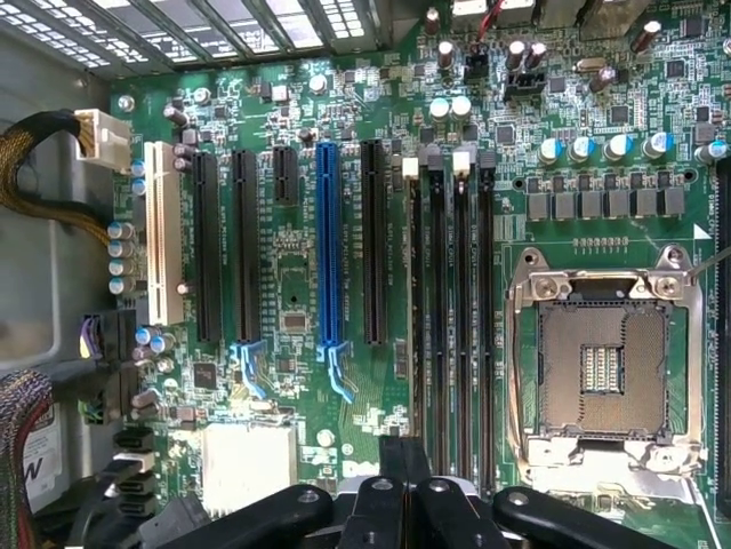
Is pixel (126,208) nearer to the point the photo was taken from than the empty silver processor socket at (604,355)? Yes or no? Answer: No
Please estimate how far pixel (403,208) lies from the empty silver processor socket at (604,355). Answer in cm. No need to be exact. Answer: 11 cm
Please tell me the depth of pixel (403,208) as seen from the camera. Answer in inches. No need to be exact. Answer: 8 in
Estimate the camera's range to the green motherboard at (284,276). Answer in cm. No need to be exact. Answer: 22 cm
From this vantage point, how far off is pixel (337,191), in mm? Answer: 204 mm
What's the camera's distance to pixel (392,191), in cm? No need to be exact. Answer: 20 cm
